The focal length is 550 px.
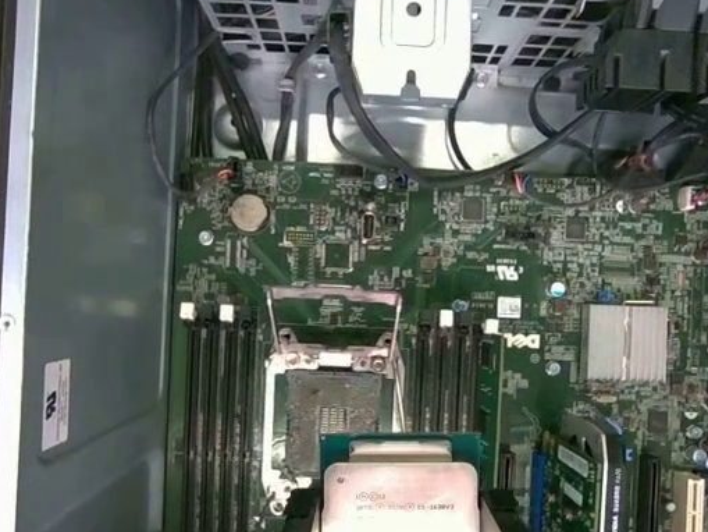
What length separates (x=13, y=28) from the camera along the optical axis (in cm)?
16.0

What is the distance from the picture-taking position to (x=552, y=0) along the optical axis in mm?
248

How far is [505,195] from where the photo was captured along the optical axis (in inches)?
12.08

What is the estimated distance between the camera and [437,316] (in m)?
0.286

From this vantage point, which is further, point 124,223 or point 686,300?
point 686,300

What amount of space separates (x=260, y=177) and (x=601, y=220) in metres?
0.191

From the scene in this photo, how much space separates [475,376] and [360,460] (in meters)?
0.154

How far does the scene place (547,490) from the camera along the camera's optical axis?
280mm

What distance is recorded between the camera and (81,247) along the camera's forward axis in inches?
8.20

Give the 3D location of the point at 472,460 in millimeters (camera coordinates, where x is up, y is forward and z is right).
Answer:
(-57, 157, 34)

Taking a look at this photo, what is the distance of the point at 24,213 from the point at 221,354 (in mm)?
157

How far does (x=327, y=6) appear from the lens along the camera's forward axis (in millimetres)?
265

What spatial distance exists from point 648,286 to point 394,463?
21.8cm

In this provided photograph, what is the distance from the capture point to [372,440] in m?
0.159

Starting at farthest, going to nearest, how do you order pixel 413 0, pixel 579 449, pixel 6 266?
pixel 579 449
pixel 413 0
pixel 6 266

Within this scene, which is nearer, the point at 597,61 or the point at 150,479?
the point at 597,61

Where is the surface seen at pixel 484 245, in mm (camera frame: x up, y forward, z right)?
(11, 305, 73)
